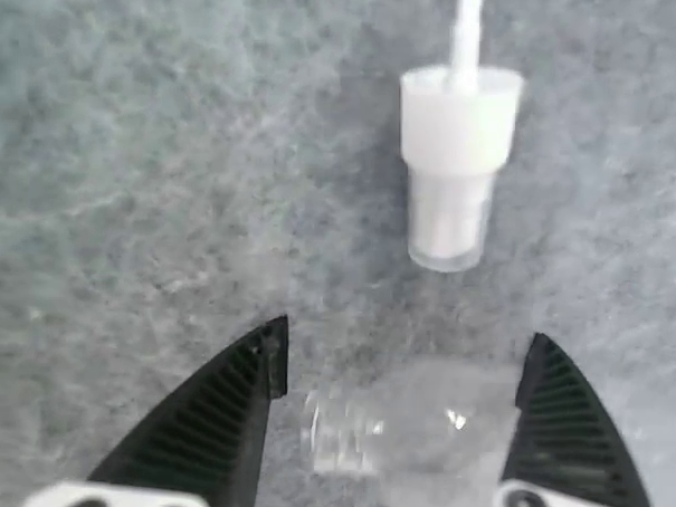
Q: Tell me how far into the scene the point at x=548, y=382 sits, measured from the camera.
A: That's 10.8 centimeters.
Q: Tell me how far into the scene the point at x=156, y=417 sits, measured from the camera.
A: That's 9.4 centimeters.
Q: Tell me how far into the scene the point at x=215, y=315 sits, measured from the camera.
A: That's 12.9 centimeters.
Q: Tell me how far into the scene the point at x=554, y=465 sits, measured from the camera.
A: That's 8.4 centimeters.
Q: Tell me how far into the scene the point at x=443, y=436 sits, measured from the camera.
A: That's 17.2 centimeters.
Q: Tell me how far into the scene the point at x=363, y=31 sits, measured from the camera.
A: That's 11.1 centimeters.
